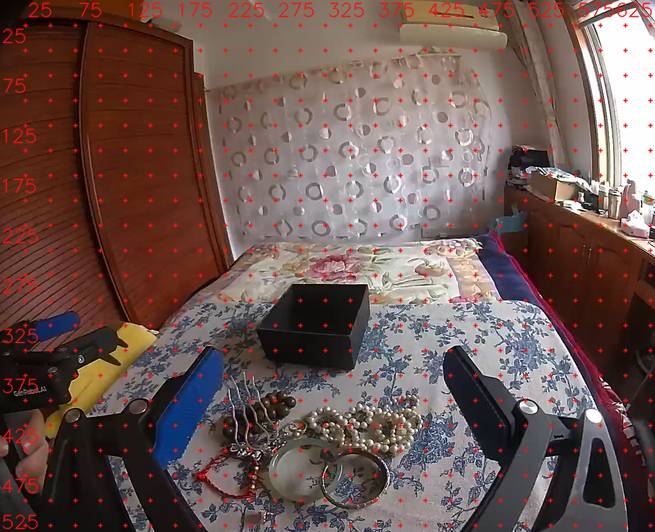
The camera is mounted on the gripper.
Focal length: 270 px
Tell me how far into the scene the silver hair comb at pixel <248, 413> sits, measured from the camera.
0.26m
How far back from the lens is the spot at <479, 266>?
1.15m
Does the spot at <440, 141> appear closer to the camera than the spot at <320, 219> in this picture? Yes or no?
Yes
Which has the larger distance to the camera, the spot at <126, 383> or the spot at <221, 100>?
The spot at <221, 100>
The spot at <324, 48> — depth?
1.71m
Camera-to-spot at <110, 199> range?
0.75m
